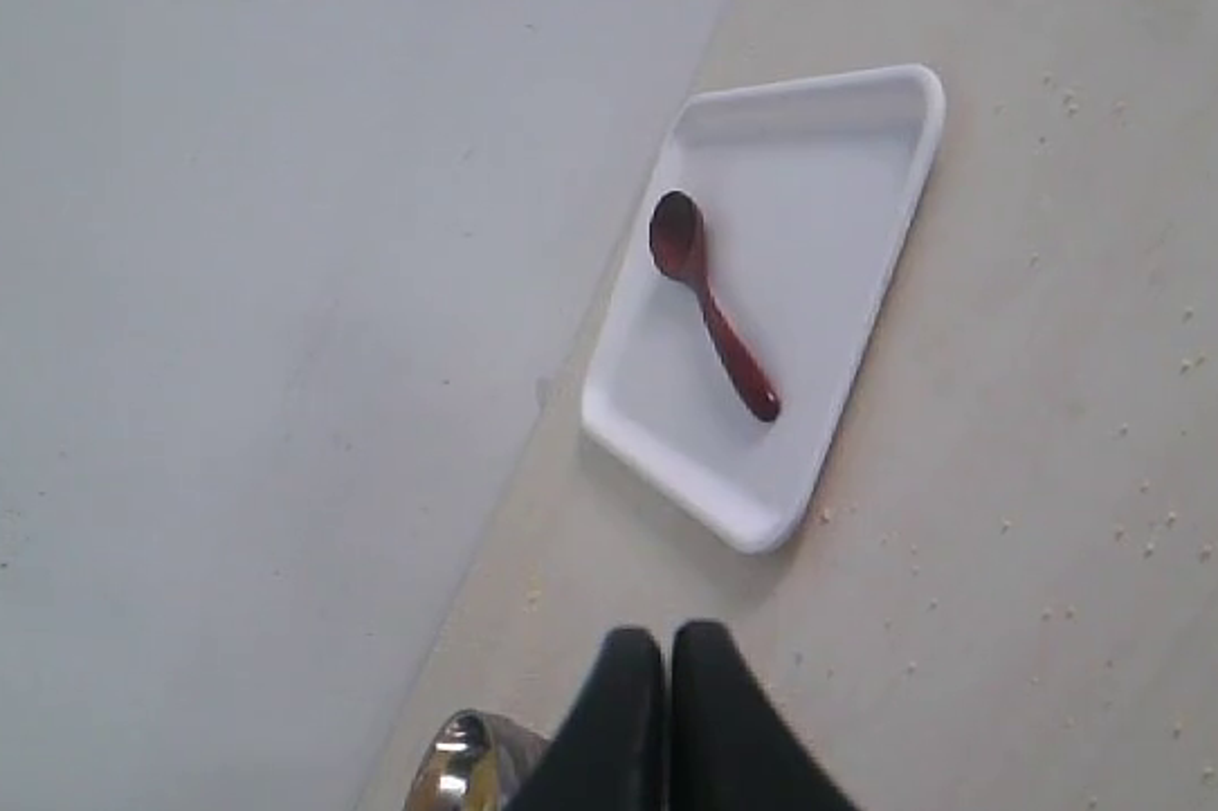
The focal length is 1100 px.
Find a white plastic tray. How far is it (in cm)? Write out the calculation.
Position in the image: (805, 174)
Endpoints: (674, 500), (825, 77)
Apparent span = sqrt((825 - 674)**2 + (500 - 77)**2) = 449 px
Real span ~ 20.0 cm
Distance = focal length * real span / apparent span = 1100 * 20.0 / 449 = 49.0 cm
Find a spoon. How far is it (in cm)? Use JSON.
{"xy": [675, 230], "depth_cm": 58.4}
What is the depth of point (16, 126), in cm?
56.7
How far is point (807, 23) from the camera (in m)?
0.54
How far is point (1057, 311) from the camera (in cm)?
33.4
